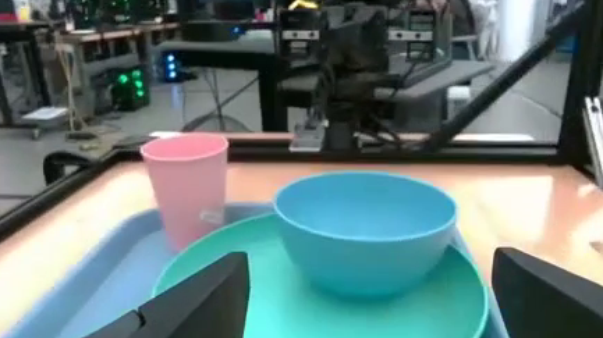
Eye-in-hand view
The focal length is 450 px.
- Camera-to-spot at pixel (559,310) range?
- 7.7 cm.
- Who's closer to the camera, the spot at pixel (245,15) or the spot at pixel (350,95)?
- The spot at pixel (350,95).
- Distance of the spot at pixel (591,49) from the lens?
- 64.9 cm.
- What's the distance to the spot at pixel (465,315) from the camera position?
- 33.0 cm.
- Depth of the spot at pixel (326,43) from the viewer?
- 50.9 cm.
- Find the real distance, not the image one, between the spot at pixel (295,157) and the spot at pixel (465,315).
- 46.2 cm.
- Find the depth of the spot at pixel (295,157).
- 75.3 cm.
